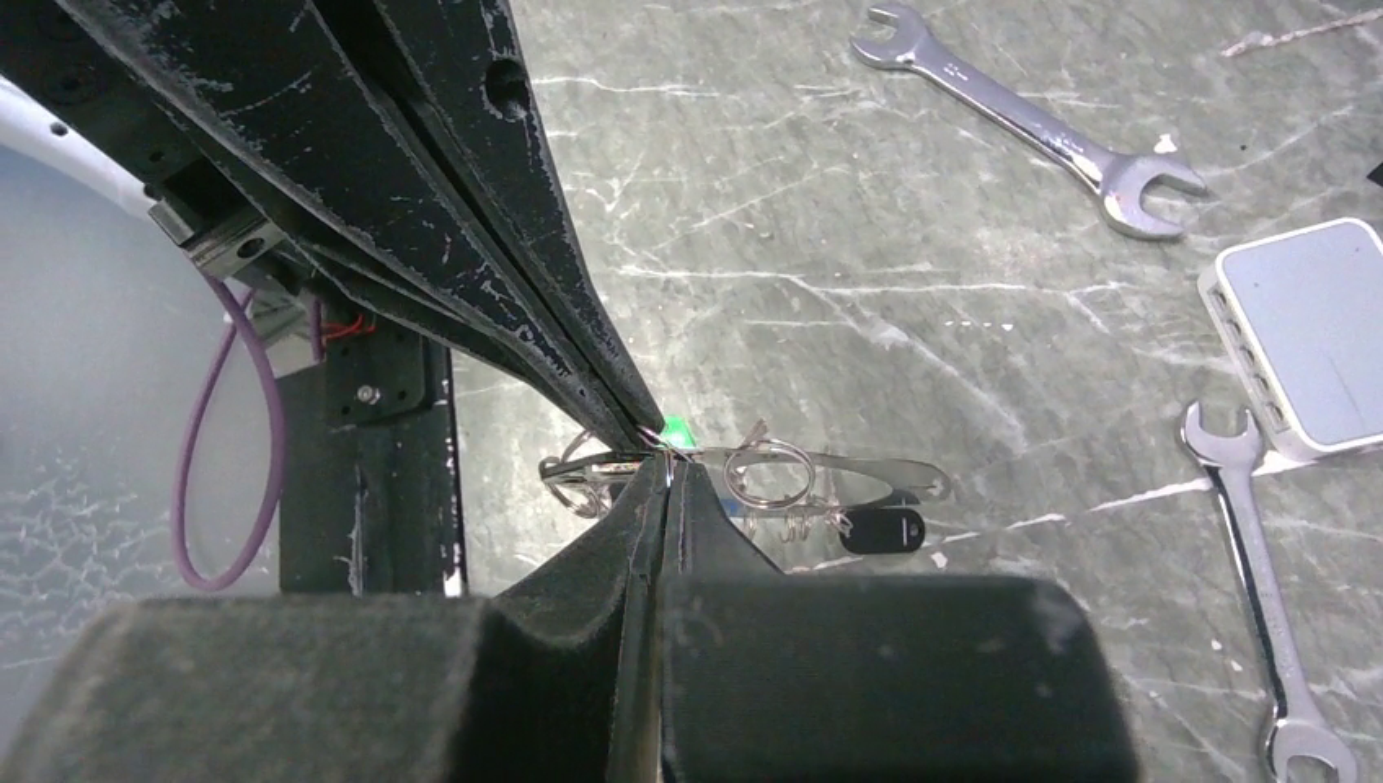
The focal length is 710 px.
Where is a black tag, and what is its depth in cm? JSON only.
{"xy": [886, 529], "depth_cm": 35.4}
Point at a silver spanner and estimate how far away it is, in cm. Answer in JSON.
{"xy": [1116, 175], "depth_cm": 37.7}
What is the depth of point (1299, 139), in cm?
37.0
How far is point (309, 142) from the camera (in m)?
0.095
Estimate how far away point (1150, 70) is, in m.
0.399
